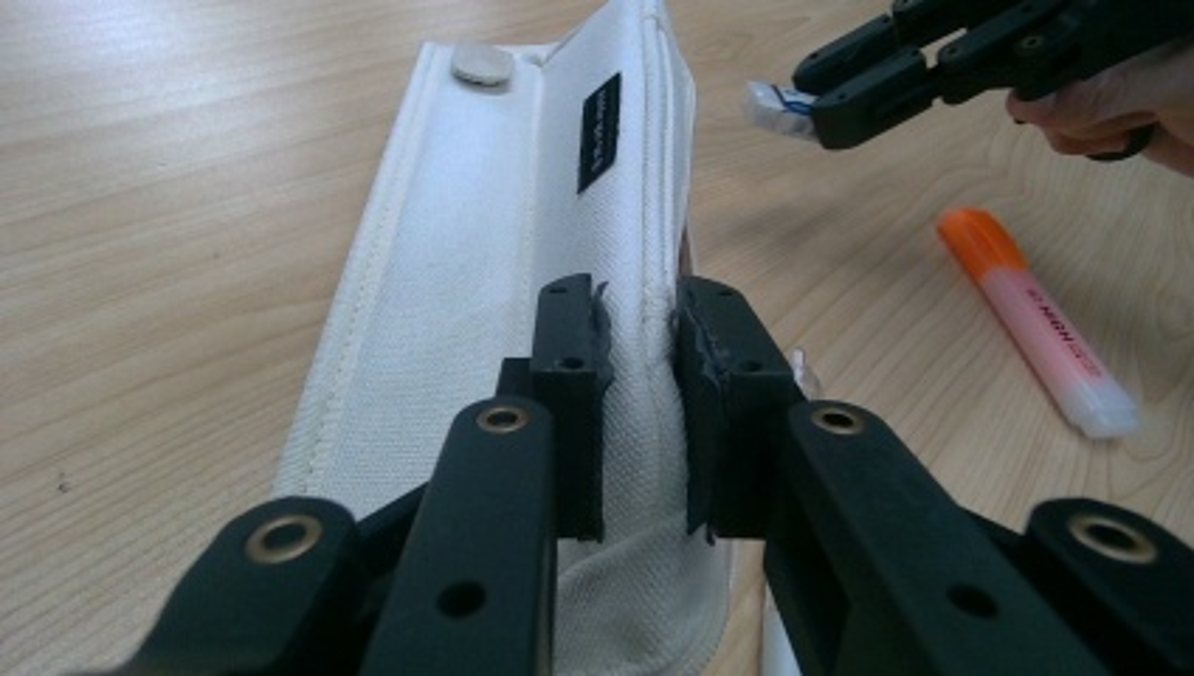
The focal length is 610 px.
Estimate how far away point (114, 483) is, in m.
0.150
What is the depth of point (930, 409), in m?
0.231
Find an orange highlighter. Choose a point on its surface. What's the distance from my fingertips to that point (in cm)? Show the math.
Where the fingertips would meet: pixel (649, 379), depth ≈ 11.4 cm
Orange highlighter: pixel (1096, 404), depth ≈ 23.5 cm
Ahead = object depth − fingertip depth = 23.5 − 11.4 = 12.1 cm
Right of the fingertips ≈ 18.4 cm
Down from the fingertips ≈ 1.8 cm
Straight-line distance = √(ahead² + right² + down²) = √(12.1² + 18.4² + 1.8²) = 22.1 cm
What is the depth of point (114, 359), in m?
0.168
